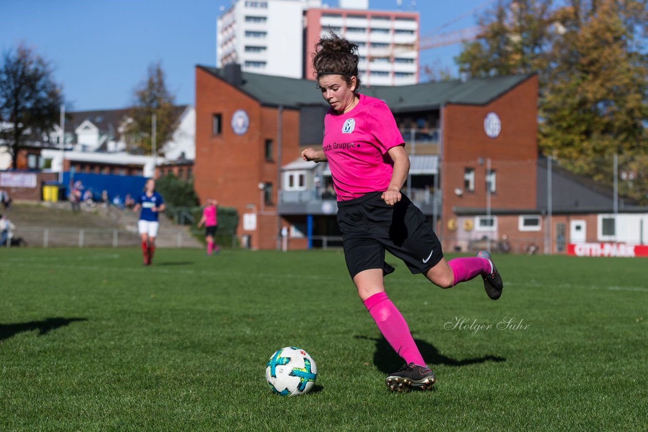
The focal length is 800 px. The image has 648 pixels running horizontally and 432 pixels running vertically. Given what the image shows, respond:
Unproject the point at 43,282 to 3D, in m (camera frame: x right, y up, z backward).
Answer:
(-4.75, -1.13, -13.63)

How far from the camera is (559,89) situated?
51.7 meters

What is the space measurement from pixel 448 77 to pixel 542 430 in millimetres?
63053

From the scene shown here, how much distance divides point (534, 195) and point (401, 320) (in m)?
39.7

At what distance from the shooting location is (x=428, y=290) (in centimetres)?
1341

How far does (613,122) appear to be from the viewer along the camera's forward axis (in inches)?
1987

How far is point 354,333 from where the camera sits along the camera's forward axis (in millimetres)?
7762

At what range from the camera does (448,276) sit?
218 inches

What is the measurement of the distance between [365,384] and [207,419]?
4.39ft

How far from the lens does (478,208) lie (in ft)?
152

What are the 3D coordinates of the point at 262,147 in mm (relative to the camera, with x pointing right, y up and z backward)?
(-4105, 4582, -54156)

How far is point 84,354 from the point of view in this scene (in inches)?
248

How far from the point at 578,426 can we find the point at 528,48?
55440 millimetres

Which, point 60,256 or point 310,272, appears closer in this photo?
point 310,272

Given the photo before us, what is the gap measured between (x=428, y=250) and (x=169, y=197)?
50.5 metres

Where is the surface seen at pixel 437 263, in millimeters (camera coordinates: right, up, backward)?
(763, -319, -5426)

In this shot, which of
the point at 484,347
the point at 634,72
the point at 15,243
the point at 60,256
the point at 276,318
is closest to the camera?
the point at 484,347

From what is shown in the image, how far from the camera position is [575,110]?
168 ft

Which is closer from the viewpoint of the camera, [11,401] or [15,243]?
[11,401]

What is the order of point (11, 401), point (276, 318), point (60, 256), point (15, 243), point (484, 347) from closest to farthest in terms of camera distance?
point (11, 401) < point (484, 347) < point (276, 318) < point (60, 256) < point (15, 243)

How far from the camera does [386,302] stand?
5242 millimetres

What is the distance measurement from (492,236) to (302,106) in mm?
19408

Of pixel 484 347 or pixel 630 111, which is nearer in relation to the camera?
pixel 484 347
